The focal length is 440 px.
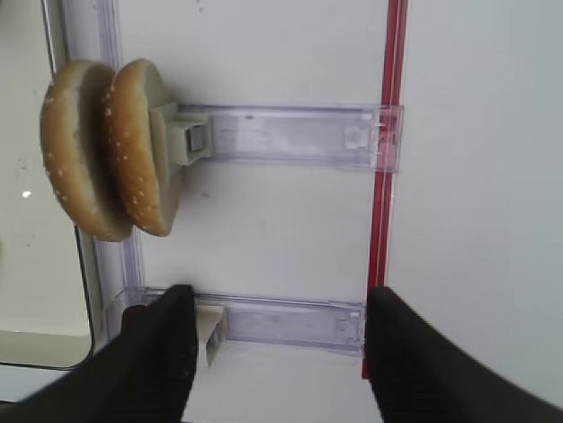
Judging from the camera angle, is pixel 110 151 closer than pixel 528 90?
Yes

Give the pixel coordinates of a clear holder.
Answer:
[289, 135]

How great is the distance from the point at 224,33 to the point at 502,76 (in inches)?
6.02

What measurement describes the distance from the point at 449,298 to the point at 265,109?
16.4 centimetres

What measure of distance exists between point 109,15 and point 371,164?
0.174 m

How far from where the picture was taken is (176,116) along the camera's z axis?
0.250 m

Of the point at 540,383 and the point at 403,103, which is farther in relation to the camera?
the point at 540,383

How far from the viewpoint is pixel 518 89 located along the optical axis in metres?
0.235

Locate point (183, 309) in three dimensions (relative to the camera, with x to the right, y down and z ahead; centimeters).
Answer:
(-2.3, 2.3, 10.4)

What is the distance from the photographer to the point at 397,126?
249 millimetres

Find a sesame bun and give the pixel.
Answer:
(110, 145)

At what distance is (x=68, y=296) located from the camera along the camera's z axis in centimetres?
31.7

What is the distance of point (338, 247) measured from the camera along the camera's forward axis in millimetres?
279

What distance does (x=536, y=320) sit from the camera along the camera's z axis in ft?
0.913

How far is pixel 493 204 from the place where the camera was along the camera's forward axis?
0.844 ft

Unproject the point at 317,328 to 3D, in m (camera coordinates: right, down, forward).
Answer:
(0.024, 0.079, 0.300)

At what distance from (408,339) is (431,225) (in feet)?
0.623

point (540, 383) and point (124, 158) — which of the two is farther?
point (540, 383)

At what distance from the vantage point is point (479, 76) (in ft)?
0.773
